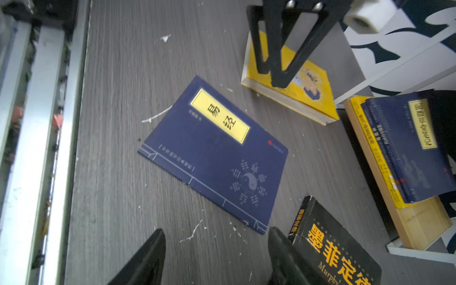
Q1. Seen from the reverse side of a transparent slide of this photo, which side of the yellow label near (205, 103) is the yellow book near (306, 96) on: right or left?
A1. left

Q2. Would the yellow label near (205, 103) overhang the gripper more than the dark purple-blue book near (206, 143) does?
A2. no

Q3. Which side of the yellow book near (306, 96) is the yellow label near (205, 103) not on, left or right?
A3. right

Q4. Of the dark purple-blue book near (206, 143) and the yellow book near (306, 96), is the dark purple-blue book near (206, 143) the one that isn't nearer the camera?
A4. no

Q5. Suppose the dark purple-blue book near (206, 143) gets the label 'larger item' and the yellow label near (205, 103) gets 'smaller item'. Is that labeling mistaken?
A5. no

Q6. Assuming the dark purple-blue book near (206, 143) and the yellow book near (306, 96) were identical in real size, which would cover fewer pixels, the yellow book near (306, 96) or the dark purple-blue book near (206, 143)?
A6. the yellow book

